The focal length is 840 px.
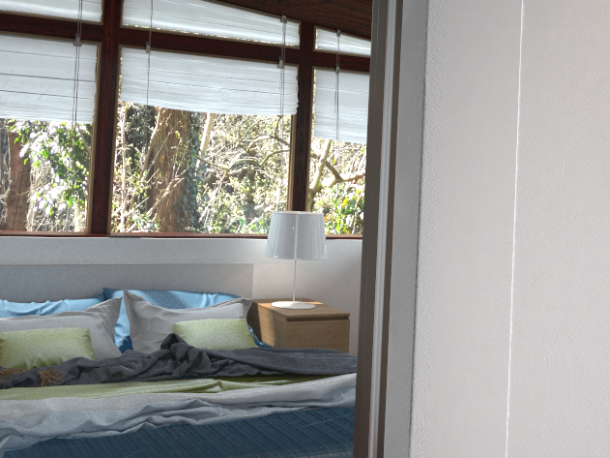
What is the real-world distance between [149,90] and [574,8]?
4.50m

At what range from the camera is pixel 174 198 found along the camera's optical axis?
549 cm

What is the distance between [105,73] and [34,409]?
2.46 m

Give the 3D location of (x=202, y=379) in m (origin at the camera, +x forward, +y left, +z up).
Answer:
(4.02, 0.47, -0.68)

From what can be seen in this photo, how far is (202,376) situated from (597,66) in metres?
3.25

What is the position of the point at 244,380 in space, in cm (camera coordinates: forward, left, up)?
(408, 29, -70)

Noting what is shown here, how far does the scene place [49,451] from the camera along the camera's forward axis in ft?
10.4

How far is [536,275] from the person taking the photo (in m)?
1.11

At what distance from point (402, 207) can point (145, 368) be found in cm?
290

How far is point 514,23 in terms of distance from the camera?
1144 mm

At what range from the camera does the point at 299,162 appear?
5.85m

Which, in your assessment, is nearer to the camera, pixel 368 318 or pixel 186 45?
pixel 368 318

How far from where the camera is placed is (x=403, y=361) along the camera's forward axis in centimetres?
136

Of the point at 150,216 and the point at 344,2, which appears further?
the point at 344,2

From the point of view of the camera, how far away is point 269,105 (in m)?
5.65

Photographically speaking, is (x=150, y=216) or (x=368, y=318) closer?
(x=368, y=318)

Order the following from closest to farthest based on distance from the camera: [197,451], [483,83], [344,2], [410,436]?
[483,83]
[410,436]
[197,451]
[344,2]

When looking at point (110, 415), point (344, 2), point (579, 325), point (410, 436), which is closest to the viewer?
point (579, 325)

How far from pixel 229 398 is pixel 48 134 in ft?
7.43

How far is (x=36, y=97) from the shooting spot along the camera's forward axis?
5.01 meters

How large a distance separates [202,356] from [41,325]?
1006 mm

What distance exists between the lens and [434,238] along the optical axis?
1319 mm

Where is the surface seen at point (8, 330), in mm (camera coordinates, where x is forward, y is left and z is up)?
(4416, 1512, -508)
